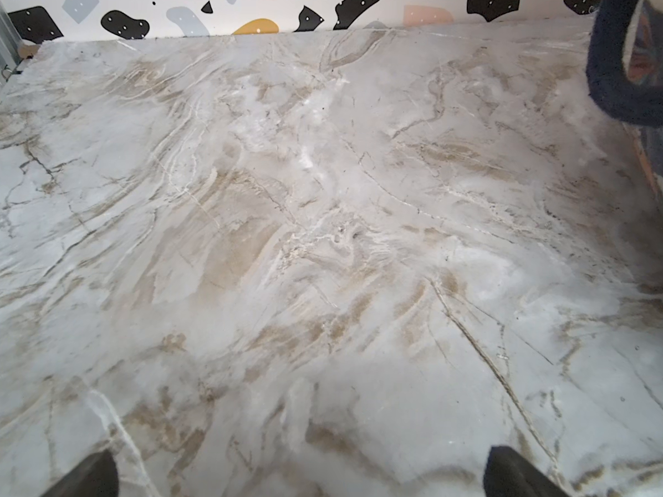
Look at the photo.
The image puts point (652,436) at a depth of 16.6 centimeters.
Going straight from point (89,356) to point (413,139) covers 24.1 centimeters.
Relative to the camera, point (413,139) sits at a depth of 28.0 centimeters.
The depth of point (571,399) is 17.4 centimeters.
Of point (361,286) and point (67,478), the one in front from the camera's view is point (67,478).
Point (21,142) lies at roughly 27.3 centimeters from the camera.
